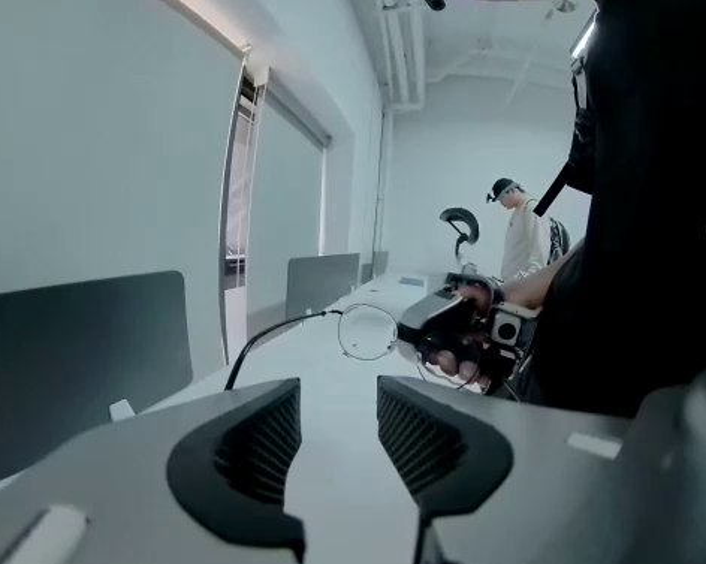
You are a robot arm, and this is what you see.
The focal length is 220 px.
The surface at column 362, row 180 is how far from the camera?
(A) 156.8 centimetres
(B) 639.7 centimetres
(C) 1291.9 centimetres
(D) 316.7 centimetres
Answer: A
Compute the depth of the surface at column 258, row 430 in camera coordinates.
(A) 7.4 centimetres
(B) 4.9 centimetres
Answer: A
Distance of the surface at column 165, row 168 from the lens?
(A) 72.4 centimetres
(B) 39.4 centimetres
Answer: B
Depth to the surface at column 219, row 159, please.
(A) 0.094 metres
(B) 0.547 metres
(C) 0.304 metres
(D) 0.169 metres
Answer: B
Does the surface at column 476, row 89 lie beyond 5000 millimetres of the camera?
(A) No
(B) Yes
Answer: A
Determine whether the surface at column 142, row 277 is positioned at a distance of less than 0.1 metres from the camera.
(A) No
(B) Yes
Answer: A
